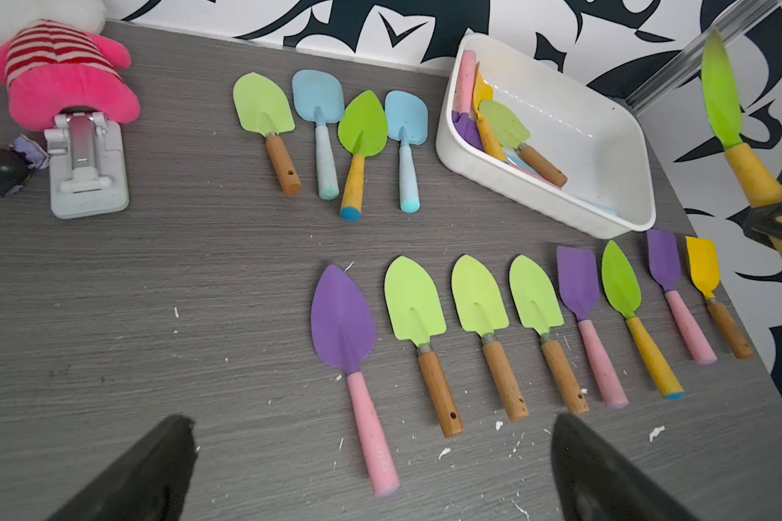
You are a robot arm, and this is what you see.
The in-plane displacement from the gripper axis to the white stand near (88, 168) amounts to 28.1 cm left and 3.1 cm down.
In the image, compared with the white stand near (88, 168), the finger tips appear lower.
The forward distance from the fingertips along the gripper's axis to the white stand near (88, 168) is 30.1 cm.
